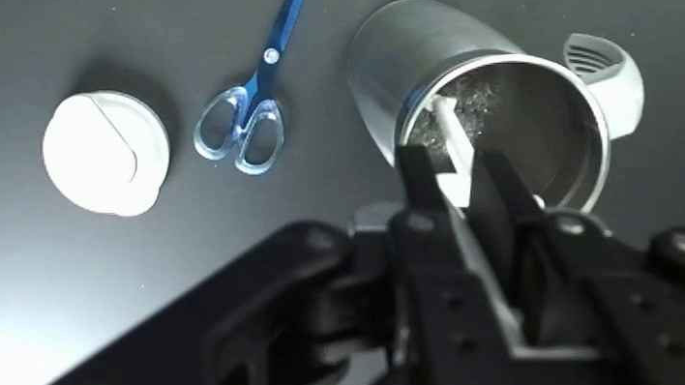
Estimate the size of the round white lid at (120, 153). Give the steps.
Real size ≈ 8.7 cm
Edge pixels: (44, 144), (168, 160)
Size in the image = √((168 - 44)² + (160 - 144)²) = 125 px
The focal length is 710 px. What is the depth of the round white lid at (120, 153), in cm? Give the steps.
Depth = focal length · real size / size in the image = 710 · 8.7 / 125 = 49.4 cm
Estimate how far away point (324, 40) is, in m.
0.502
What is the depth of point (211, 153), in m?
0.512
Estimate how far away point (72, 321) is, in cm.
54.6
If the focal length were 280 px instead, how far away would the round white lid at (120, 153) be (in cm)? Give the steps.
Depth = focal length · real size / size in the image = 280 · 8.7 / 125 = 19.5 cm
